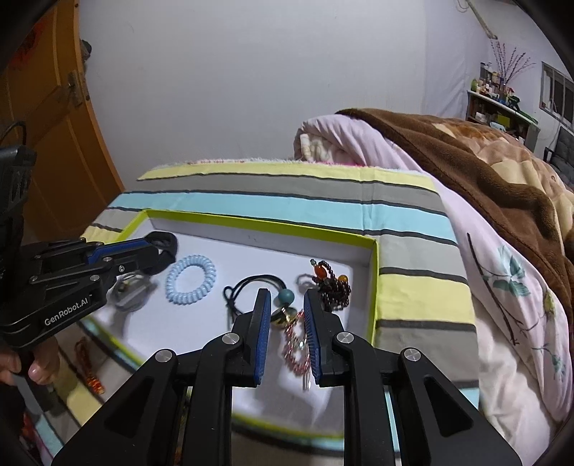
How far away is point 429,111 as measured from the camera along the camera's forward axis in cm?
124.6

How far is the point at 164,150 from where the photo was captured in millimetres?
1057

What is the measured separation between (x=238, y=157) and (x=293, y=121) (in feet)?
1.273

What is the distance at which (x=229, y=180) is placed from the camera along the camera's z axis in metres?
0.331

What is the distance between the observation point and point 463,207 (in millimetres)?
287

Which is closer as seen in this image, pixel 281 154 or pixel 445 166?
pixel 445 166

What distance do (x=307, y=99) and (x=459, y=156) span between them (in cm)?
96.8

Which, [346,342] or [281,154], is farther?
[281,154]

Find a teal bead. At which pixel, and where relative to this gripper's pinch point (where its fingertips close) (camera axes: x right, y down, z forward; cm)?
(287, 296), offset (0.1, 0.6, 3.6)

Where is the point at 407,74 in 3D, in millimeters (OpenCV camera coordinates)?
(846, -1148, 1020)

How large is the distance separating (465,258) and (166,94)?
4.388 feet

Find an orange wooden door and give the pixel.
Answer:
[47, 125]

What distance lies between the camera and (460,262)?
7.00 inches

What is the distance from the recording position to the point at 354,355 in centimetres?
6.5

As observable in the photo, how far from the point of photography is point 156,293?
0.190 metres

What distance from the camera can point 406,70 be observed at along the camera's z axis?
997 millimetres

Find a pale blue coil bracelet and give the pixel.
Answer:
(190, 274)

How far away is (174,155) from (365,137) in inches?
42.81

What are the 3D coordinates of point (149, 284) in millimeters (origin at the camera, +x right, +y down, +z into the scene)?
(-143, 46, 198)

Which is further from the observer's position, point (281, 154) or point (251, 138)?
point (281, 154)
